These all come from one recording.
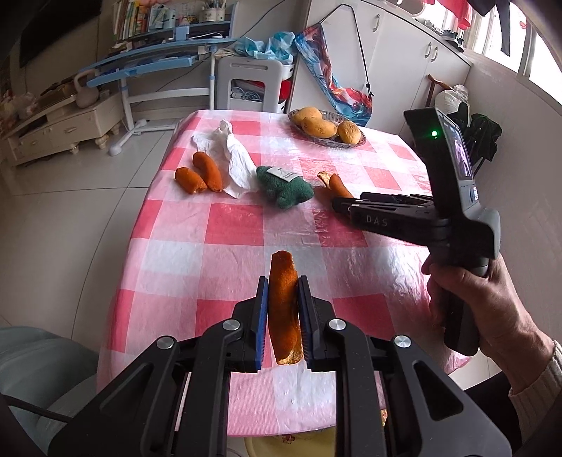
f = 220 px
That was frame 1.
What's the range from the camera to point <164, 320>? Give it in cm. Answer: 13.8
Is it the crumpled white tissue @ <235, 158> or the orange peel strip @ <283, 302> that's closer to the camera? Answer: orange peel strip
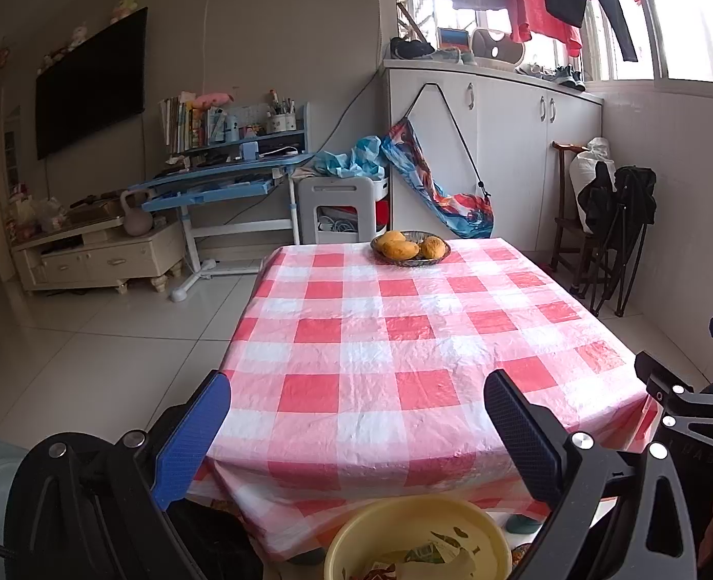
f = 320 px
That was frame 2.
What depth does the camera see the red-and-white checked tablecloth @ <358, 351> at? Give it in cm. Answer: 34.9
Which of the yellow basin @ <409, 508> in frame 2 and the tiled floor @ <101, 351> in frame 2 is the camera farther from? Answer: tiled floor
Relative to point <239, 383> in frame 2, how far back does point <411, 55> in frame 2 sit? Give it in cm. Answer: 95.0
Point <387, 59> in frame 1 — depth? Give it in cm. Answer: 83.2
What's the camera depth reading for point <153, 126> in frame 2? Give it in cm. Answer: 134.7
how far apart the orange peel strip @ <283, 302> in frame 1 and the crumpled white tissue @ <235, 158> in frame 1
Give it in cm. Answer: 19.6
